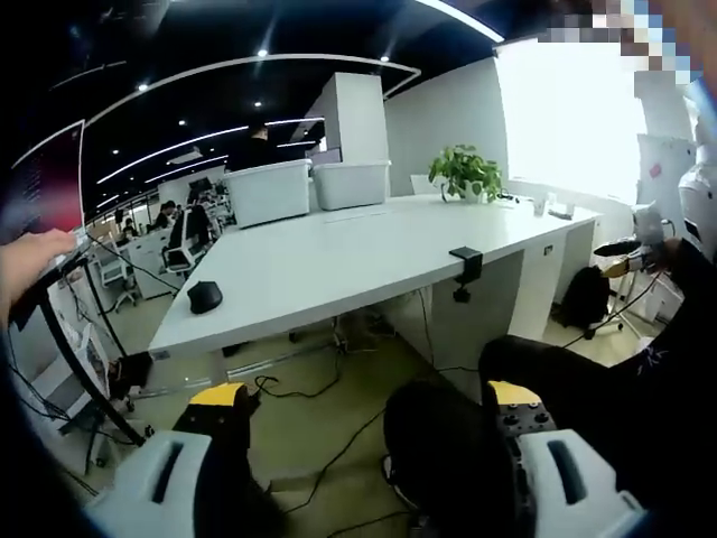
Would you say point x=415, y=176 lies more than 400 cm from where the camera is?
no
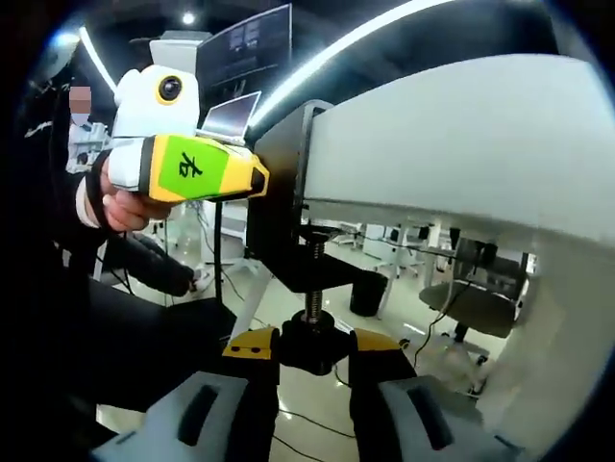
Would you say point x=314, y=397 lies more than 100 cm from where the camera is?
no
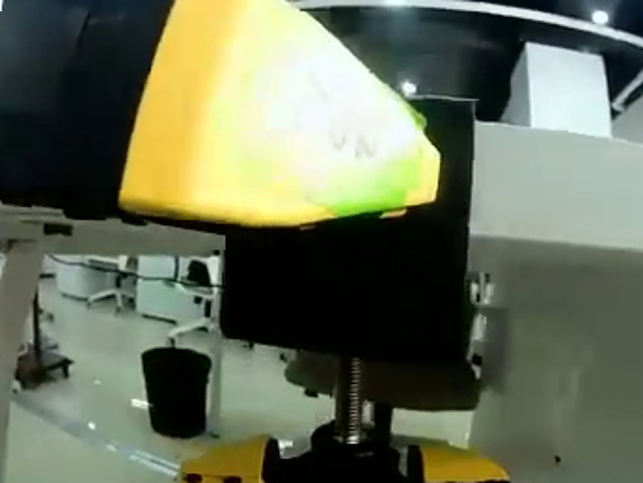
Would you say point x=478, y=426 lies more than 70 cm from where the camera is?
yes
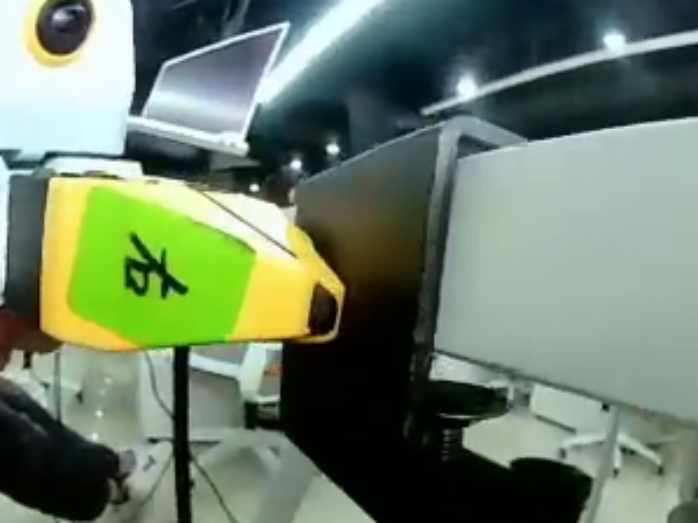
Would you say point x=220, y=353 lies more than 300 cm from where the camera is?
no
